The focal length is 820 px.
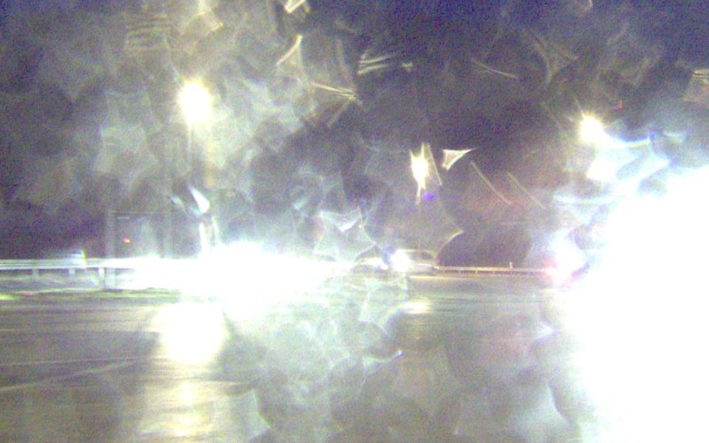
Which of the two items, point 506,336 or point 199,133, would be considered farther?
point 199,133

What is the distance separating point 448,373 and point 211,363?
98.7 inches

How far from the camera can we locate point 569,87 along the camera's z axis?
111ft

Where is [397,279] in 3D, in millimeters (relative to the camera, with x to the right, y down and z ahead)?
(1250, 1674, 24550)

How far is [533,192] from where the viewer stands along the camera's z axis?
113 feet

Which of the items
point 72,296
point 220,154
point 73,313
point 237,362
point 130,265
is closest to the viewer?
point 237,362

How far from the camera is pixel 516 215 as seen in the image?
34565 mm

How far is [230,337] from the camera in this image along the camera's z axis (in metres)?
10.7

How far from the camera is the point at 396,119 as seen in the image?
24505 millimetres

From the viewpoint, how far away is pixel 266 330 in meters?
11.3

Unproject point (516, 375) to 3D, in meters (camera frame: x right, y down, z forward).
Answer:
(1.66, 1.53, 8.49)

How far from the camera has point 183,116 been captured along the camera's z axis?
1880cm

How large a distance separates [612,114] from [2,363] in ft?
95.9

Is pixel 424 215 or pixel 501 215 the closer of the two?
pixel 424 215

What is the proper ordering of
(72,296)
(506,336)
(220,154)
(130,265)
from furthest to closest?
(130,265)
(220,154)
(72,296)
(506,336)

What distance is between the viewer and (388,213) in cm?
2451

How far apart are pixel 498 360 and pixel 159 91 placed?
11918 mm

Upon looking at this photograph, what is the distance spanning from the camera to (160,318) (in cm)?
1279

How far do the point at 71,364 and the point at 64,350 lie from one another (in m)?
1.03

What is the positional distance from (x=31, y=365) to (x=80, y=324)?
323 centimetres

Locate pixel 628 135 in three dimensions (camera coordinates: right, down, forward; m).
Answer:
(10.95, -3.31, 33.28)

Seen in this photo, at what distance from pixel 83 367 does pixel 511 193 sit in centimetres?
2804

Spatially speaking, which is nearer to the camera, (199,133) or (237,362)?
(237,362)
